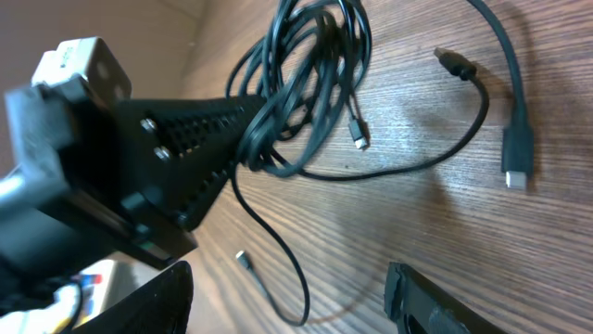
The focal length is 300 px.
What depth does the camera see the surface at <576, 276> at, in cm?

11.8

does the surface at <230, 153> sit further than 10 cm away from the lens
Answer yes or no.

yes

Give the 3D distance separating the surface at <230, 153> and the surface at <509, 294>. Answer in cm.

14.7

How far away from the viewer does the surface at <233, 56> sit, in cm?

51.5

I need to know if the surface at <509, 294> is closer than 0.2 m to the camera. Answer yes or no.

yes

